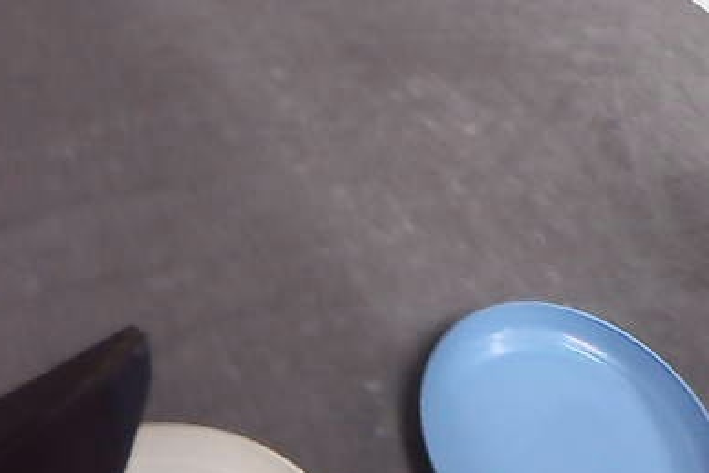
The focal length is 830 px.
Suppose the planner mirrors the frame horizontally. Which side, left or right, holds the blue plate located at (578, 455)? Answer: left
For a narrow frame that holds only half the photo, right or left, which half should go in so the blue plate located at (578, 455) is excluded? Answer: left
